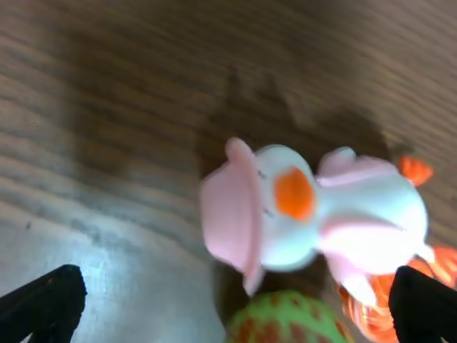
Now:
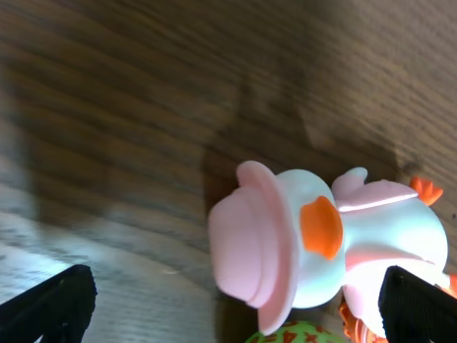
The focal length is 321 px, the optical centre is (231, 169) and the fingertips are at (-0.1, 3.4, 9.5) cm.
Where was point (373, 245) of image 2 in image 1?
[350, 214]
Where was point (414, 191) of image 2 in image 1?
[395, 168]
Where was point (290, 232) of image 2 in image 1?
[259, 197]
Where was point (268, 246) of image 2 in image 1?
[243, 212]
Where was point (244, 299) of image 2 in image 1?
[228, 261]
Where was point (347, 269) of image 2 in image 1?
[321, 234]
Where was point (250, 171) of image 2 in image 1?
[232, 148]
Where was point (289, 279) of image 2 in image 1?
[259, 238]
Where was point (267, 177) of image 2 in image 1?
[244, 152]
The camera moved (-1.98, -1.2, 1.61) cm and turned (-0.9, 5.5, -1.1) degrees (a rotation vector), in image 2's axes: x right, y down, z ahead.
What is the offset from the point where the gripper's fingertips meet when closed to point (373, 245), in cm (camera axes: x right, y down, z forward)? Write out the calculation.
Match in image 1: (350, 214)
Lens distortion: small
With the camera's turn undone = (350, 214) rotated by (0.9, -5.5, 1.1) degrees = (315, 210)
Disparity in x = 315 − 373 = -58 px
Pixels from centre = 315 − 231 = 84 px
Depth = (focal length × move right − pixels from centre × move ahead) ÷ disparity = (321 × (-1.98) − 84 × 1.61) ÷ (-58) = (-635.58 − 135.24) ÷ (-58) = -770.82 ÷ (-58) = 13.3 cm
Right of the camera = (x − centre x) × depth ÷ focal length = (373 − 231) × 13.3 ÷ 321 = 5.9 cm
Down from the camera = (y − centre y) × depth ÷ focal length = (245 − 169) × 13.3 ÷ 321 = 3.1 cm
Offset = (right, down, depth) − fingertips = (5.9, 3.1, 13.3) − (-0.1, 3.4, 9.5) = (6.0, -0.3, 3.8) cm
Would closing now pinch that exact spot? no
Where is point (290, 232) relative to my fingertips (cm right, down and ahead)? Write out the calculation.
Match in image 1: (259, 197)
Lens distortion: small
With the camera's turn undone = (259, 197) rotated by (0.9, -5.5, 1.1) degrees = (228, 192)
Disparity in x = 228 − 290 = -62 px
Pixels from centre = 228 − 231 = -3 px
Depth = (focal length × move right − pixels from centre × move ahead) ÷ disparity = (321 × (-1.98) − (-3) × 1.61) ÷ (-62) = (-635.58 − (-4.83)) ÷ (-62) = -630.75 ÷ (-62) = 10.2 cm
Right of the camera = (x − centre x) × depth ÷ focal length = (290 − 231) × 10.2 ÷ 321 = 1.9 cm
Down from the camera = (y − centre y) × depth ÷ focal length = (232 − 169) × 10.2 ÷ 321 = 2.0 cm
Offset = (right, down, depth) − fingertips = (1.9, 2.0, 10.2) − (-0.1, 3.4, 9.5) = (2.0, -1.4, 0.7) cm
Would closing now pinch that exact spot? maybe
